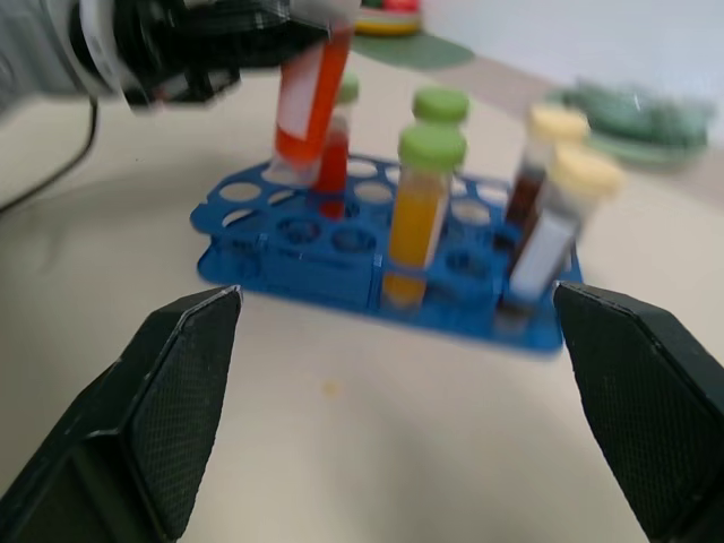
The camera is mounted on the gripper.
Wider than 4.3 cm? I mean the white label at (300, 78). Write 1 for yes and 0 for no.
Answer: 0
